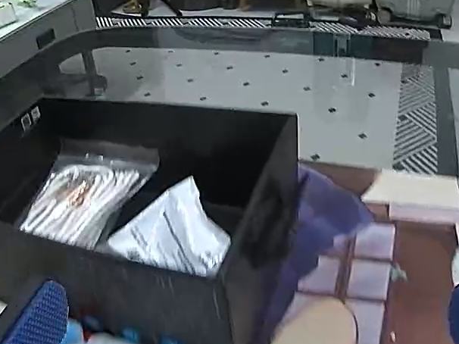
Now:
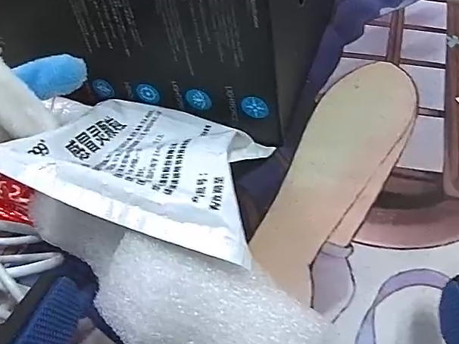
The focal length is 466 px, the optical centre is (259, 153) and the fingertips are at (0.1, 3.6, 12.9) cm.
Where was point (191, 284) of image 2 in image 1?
out of view
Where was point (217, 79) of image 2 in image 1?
[187, 335]
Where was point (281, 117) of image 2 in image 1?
out of view
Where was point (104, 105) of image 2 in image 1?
out of view
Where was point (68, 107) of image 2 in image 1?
out of view
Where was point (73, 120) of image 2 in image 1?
out of view
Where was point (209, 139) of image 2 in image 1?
out of view
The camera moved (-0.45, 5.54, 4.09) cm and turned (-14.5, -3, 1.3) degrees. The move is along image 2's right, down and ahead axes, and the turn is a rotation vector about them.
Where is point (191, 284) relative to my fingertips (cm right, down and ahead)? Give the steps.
Match in image 1: out of view, so can't triangulate
Depth ≈ 9.7 cm
Right of the camera = (x − centre x) × depth ÷ focal length = (191 − 259) × 9.7 ÷ 466 = -1.4 cm
Down from the camera = (y − centre y) × depth ÷ focal length = (284 − 153) × 9.7 ÷ 466 = 2.7 cm
From the fingertips = (right, down, depth) − fingertips = (-1.4, 2.7, 9.7) − (0.1, 3.6, 12.9) = (-1.5, -0.9, -3.2) cm
Between the fingers? maybe
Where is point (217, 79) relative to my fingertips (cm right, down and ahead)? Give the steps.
Match in image 1: (187, 335)
Lens distortion: too large to triangulate
Depth ≈ 15.7 cm
Right of the camera = (x − centre x) × depth ÷ focal length = (217 − 259) × 15.7 ÷ 466 = -1.4 cm
Down from the camera = (y − centre y) × depth ÷ focal length = (79 − 153) × 15.7 ÷ 466 = -2.5 cm
From the fingertips = (right, down, depth) − fingertips = (-1.4, -2.5, 15.7) − (0.1, 3.6, 12.9) = (-1.5, -6.1, 2.8) cm
Between the fingers? no
